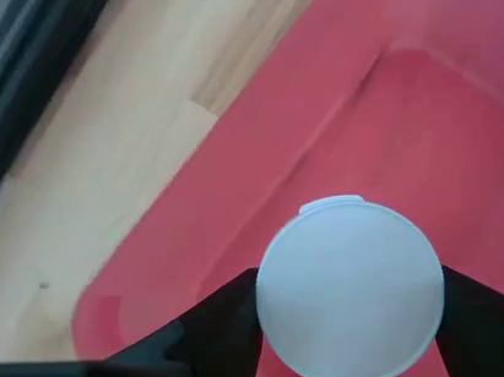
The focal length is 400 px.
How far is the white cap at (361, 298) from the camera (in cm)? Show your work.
True span ≈ 4.4 cm
Opposite edges: (264, 258), (436, 330)
Span in the image = √((436 - 264)² + (330 - 258)²) = 186 px
Depth = focal length · true span / span in the image = 400 · 4.4 / 186 = 9.5 cm
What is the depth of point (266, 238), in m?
0.20
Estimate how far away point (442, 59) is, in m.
0.18
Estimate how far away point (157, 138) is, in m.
0.21
